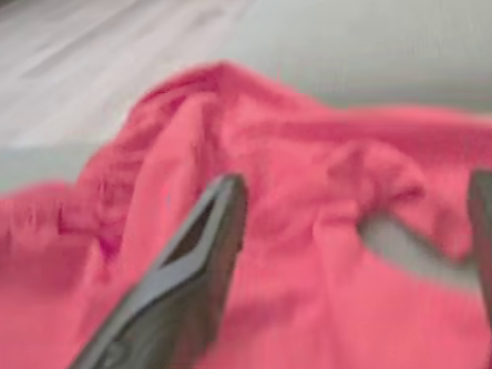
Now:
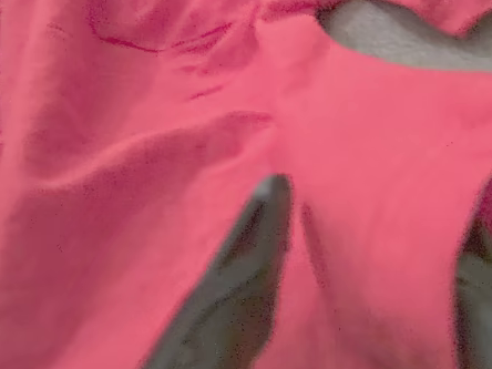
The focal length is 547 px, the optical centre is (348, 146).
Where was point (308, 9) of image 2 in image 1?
[352, 222]
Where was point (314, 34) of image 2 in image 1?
[355, 243]
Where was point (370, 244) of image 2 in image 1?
out of view
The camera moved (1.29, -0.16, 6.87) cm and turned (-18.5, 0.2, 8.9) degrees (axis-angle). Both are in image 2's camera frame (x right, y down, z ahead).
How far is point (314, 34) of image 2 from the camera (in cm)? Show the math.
Match in image 1: (355, 243)
Lens distortion: small
Corrected for the turn = (355, 243) rotated by (18.5, -0.2, -8.9) degrees = (354, 63)
Disparity in x = 354 - 314 = 40 px
Pixels from centre = 354 - 348 = 6 px
Depth = (focal length · move right - pixels from centre · move ahead) / disparity = (547 · 1.29 - 6 · 6.87) / 40 = (705.63 - 41.22) / 40 = 664.41 / 40 = 16.6 cm
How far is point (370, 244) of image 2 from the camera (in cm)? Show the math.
Match in image 1: out of view, so can't triangulate
Estimated depth ≈ 9.7 cm
